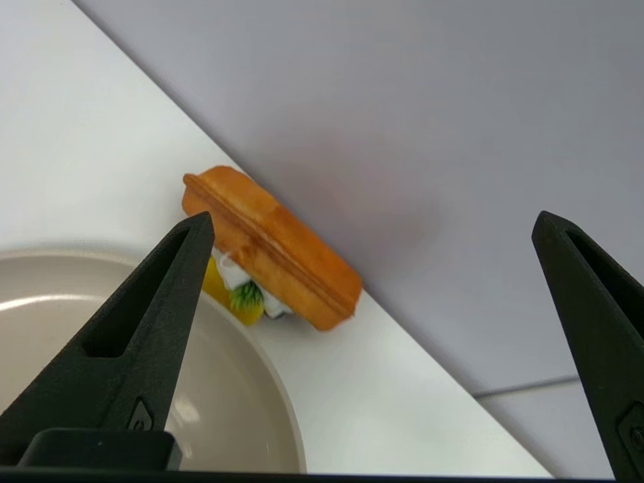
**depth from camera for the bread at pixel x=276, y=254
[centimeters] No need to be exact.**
23 cm

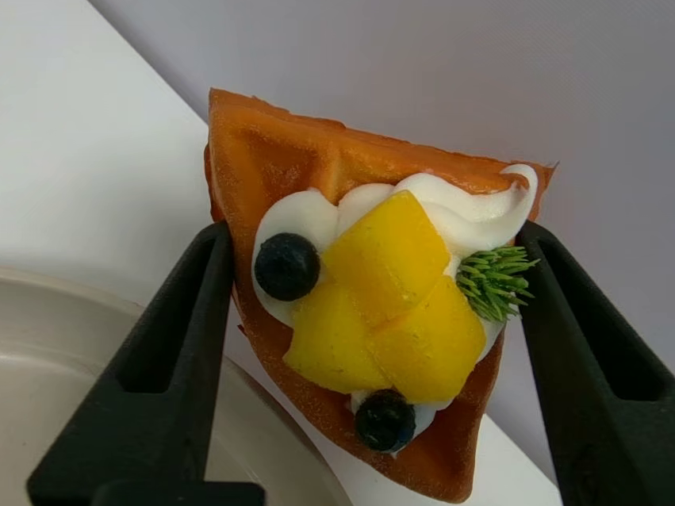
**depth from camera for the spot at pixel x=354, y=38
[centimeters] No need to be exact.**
18 cm

